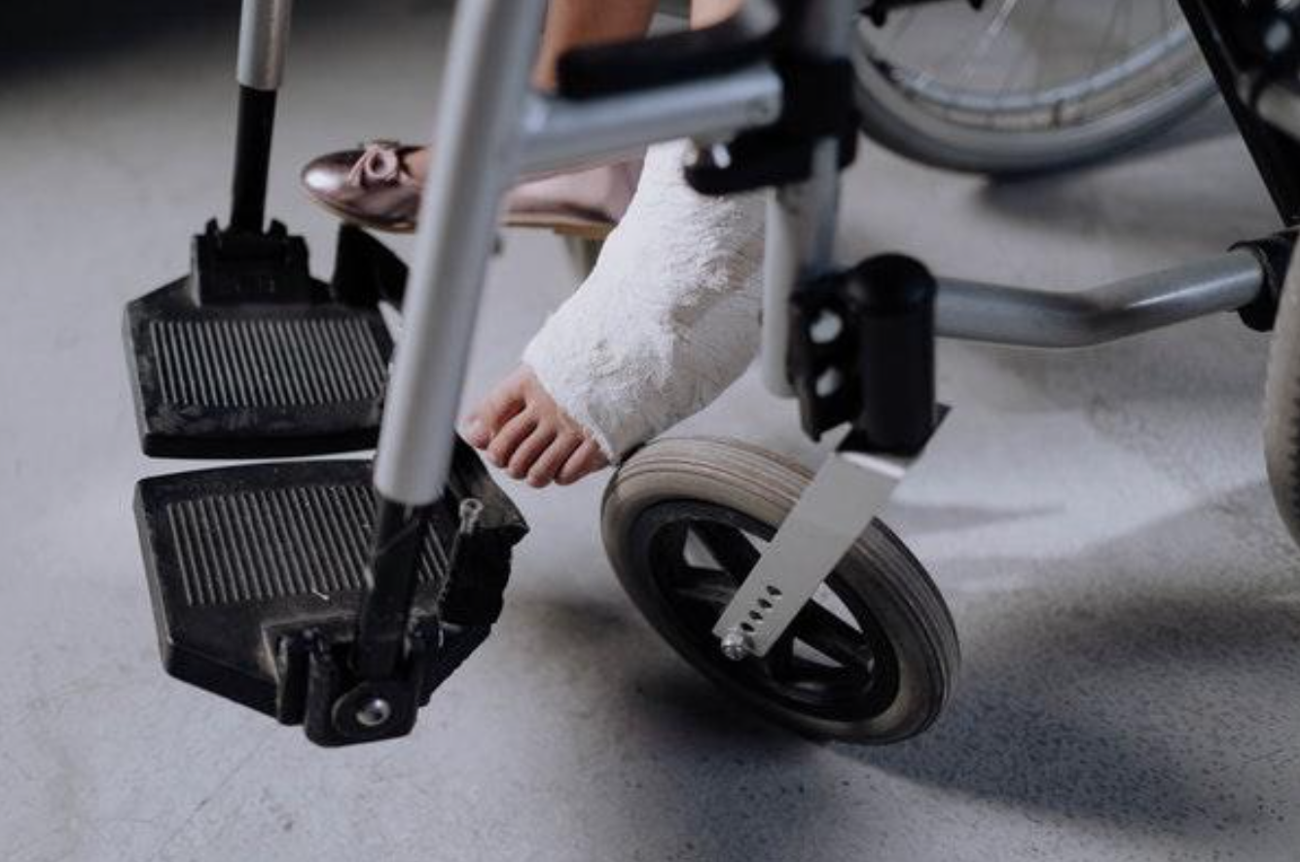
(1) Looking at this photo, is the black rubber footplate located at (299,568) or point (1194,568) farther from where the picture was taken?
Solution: point (1194,568)
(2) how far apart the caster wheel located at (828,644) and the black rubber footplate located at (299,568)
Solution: roughly 28 centimetres
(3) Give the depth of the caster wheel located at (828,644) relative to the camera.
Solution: roughly 126 centimetres
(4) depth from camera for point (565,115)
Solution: roughly 95 centimetres
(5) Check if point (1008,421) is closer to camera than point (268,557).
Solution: nope
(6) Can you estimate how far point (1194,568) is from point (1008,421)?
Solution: roughly 17 centimetres
